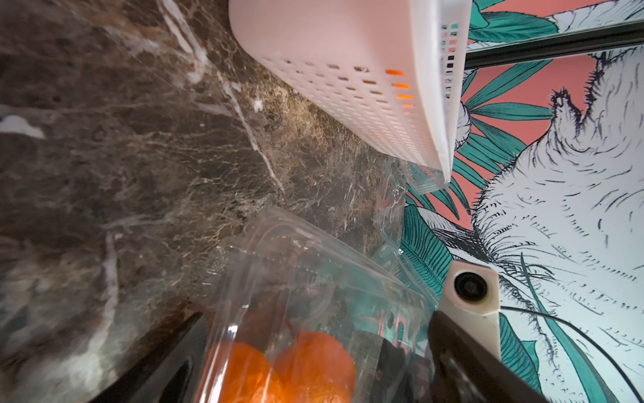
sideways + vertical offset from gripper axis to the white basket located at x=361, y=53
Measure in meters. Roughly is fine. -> 0.02 to the right, 0.09 up
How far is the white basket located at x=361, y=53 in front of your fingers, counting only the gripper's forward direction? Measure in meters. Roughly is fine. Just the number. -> 0.03
